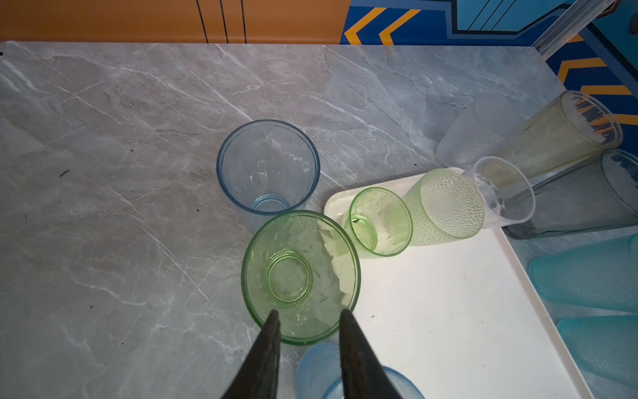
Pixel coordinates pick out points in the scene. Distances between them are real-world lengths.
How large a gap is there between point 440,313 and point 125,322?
0.377 m

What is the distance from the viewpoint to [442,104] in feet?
1.478

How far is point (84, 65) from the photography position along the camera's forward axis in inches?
13.86

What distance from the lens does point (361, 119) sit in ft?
1.321

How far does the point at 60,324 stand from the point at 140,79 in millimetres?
326

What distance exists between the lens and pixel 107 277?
25.4cm

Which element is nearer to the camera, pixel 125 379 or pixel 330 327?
pixel 330 327

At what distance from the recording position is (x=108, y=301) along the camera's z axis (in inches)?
9.71

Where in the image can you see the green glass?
(290, 276)

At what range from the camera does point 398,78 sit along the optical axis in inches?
18.08

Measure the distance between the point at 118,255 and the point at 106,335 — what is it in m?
0.078

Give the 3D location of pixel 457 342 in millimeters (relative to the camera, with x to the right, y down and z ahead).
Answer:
(188, 176, 286)

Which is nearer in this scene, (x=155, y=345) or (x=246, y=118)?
(x=155, y=345)

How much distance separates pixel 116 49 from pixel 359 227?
0.481m

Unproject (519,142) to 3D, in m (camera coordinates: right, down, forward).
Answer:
(0.310, -0.073, 0.331)

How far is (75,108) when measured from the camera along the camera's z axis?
32.3 cm

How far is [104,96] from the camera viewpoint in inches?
13.30

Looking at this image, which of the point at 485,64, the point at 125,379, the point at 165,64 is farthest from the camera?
the point at 485,64
